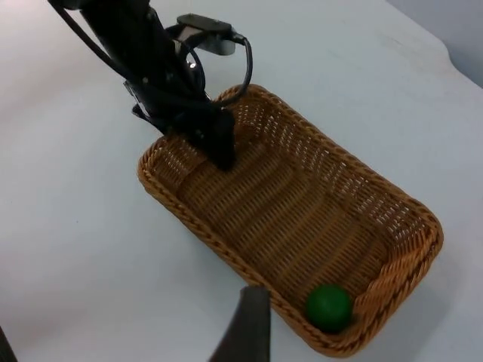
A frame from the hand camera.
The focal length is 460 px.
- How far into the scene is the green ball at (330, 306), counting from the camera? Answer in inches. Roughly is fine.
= 17
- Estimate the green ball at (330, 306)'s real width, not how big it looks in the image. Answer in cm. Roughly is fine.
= 4
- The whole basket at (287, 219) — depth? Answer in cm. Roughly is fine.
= 53
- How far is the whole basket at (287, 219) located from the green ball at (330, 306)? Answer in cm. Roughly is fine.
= 13
